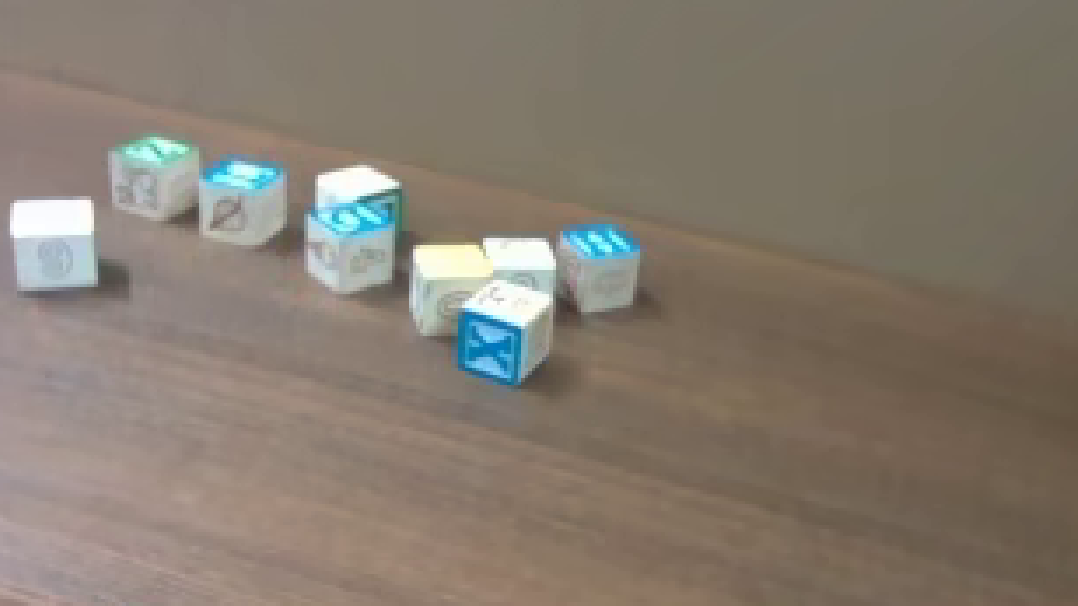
Operator: narrower than 2 cm, the baseball cube seen at x=348, y=232? Reply YES or NO.
Robot: NO.
Operator: What distance separates the baseball cube seen at x=348, y=232 from the tree cube seen at x=152, y=166? Report lengths in cm. Answer in a sentence.
Robot: As the crow flies, the baseball cube seen at x=348, y=232 to the tree cube seen at x=152, y=166 is 11.5 cm.
Operator: Camera-to-white picture cube seen at x=54, y=222 range? Report lengths in cm. Answer in a sentence.
Robot: The white picture cube seen at x=54, y=222 has a depth from the camera of 47.8 cm.
